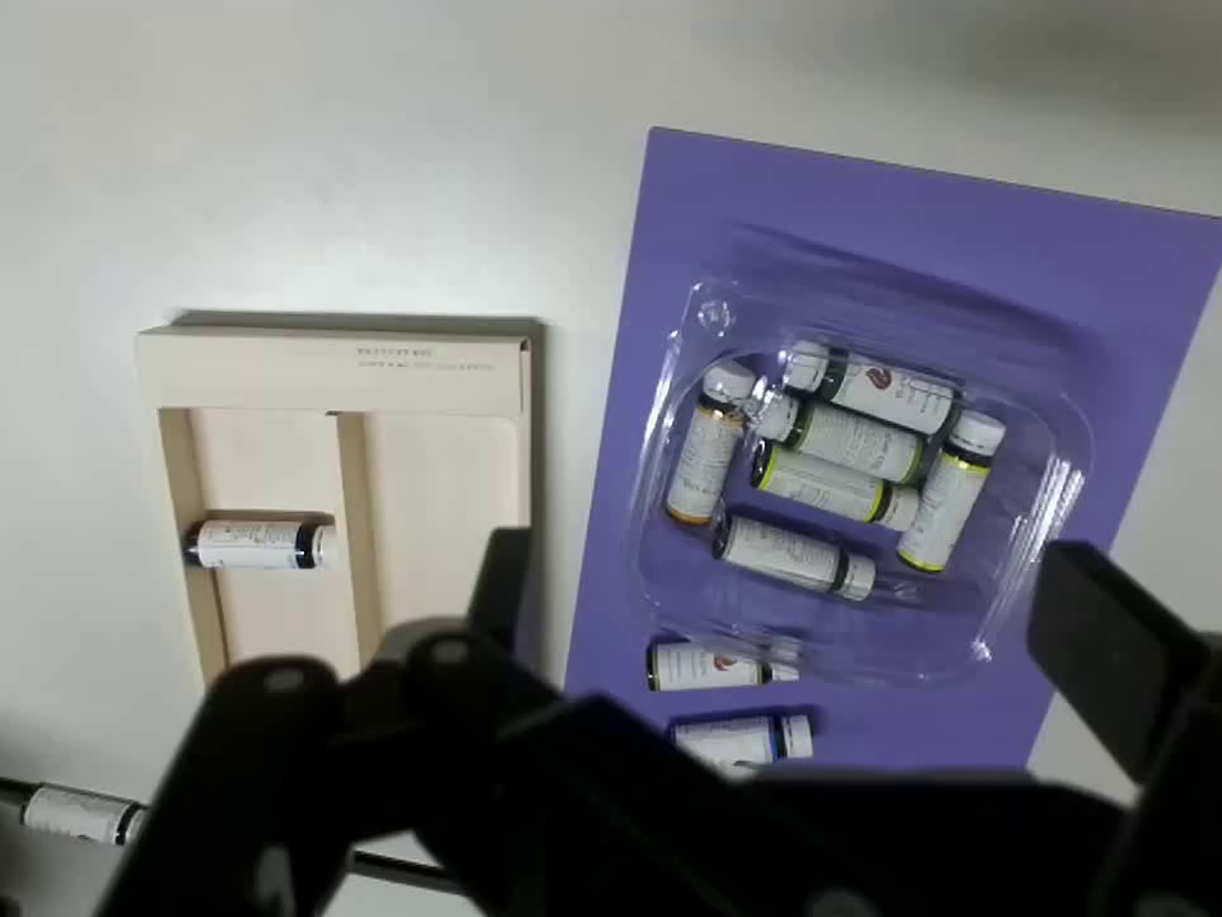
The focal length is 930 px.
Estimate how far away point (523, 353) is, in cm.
42.1
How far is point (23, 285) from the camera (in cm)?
44.8
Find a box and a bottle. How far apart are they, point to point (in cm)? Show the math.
Box: pixel (358, 424), depth ~ 46.4 cm
Bottle: pixel (957, 475), depth ~ 42.8 cm
Difference in the image plane ~ 28.5 cm
Depth difference = 46.4 - 42.8 = 3.6 cm
Total distance = sqrt(difference in the image plane**2 + depth difference**2) = sqrt(28.5**2 + 3.6**2) = 28.7 cm
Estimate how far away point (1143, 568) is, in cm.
47.0
